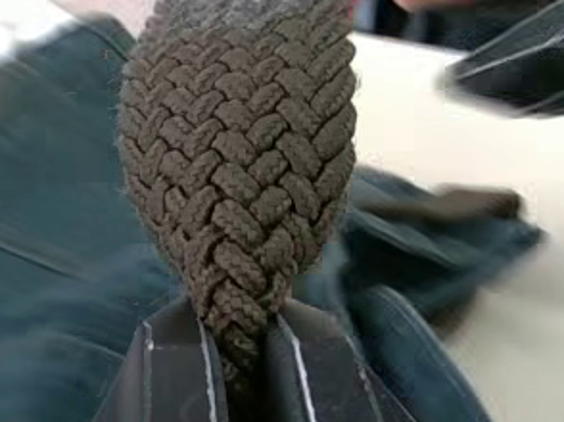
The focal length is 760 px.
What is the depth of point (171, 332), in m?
0.080
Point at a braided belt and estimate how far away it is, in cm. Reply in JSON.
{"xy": [240, 131], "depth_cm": 9.2}
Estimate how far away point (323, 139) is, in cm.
9.1
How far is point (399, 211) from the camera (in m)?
0.336
